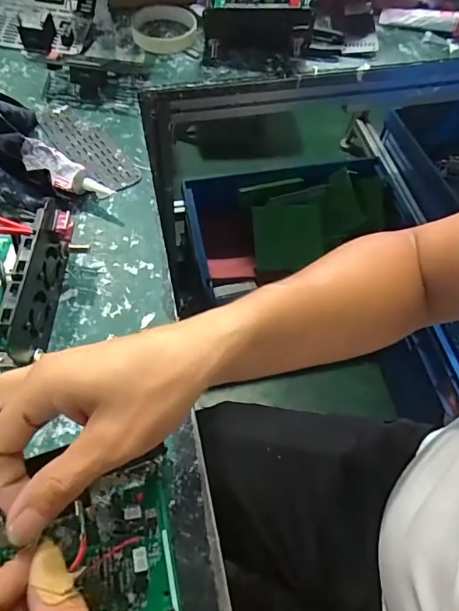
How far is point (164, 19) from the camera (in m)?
0.57
